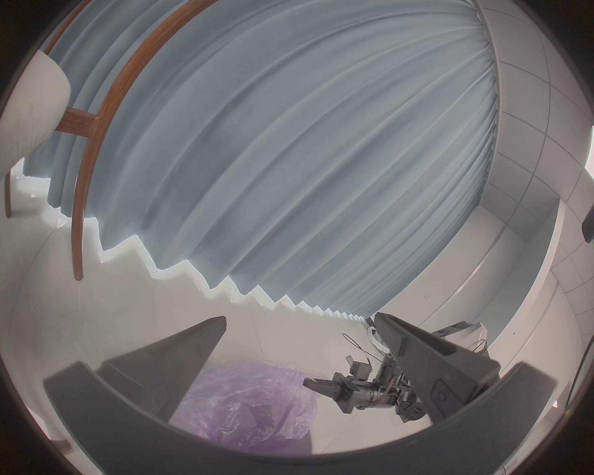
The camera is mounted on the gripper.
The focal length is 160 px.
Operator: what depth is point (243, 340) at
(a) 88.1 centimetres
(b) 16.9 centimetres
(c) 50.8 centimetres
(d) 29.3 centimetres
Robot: (c) 50.8 centimetres
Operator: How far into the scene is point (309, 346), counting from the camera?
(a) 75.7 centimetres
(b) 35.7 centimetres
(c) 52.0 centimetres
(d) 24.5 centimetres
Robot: (a) 75.7 centimetres
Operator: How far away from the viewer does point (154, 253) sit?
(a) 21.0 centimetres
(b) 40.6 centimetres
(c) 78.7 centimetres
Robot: (b) 40.6 centimetres
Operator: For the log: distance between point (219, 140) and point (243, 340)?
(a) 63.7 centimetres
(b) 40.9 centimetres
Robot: (a) 63.7 centimetres
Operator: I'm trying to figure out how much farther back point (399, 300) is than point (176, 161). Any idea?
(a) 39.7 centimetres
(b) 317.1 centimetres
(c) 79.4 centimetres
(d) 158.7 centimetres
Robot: (d) 158.7 centimetres
